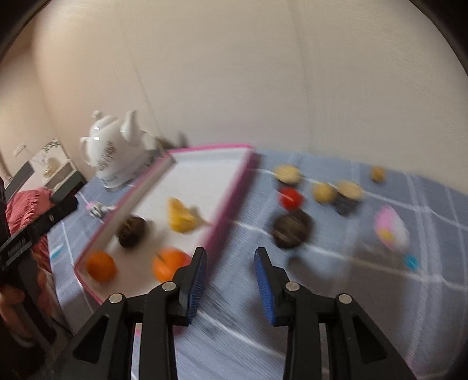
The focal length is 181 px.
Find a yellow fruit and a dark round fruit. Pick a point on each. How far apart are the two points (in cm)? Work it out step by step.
Yellow fruit: pixel (179, 217), depth ≈ 20.2 cm
Dark round fruit: pixel (291, 229), depth ≈ 16.1 cm
Offset across the image ≈ 11.5 cm
Depth offset = 20.2 - 16.1 = 4.1 cm
Total distance = sqrt(offset across the image^2 + depth offset^2) = sqrt(11.5^2 + 4.1^2) = 12.2 cm
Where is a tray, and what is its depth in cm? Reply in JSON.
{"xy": [234, 199], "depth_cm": 23.3}
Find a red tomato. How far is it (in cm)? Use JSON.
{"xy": [290, 198], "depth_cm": 19.4}
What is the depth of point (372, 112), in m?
0.180
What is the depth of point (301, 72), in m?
0.203
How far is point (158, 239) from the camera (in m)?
0.222
